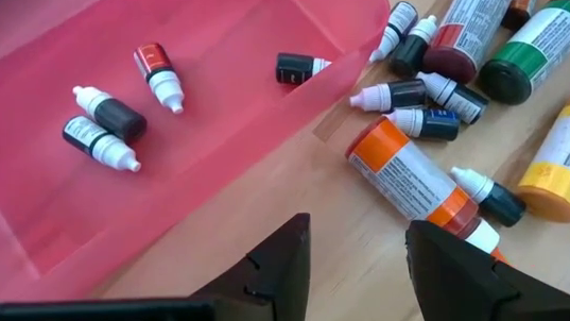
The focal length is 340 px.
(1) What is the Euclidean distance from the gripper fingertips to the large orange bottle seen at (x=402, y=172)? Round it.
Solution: 8 cm.
